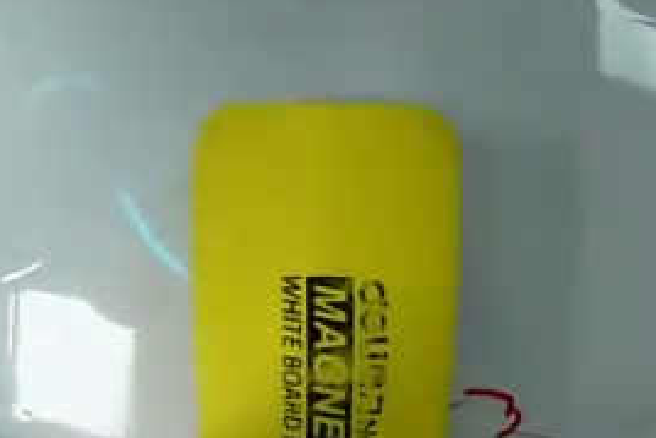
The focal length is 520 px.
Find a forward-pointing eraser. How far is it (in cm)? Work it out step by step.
Pixel: (329, 324)
Endpoints: (197, 362), (456, 362)
Apparent size = 456 − 197 = 259 px
True size ≈ 4.5 cm
Distance = focal length × true size / apparent size = 520 × 4.5 / 259 = 9.0 cm
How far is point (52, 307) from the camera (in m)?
0.12
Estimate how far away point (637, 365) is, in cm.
12.0
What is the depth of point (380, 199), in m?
0.09
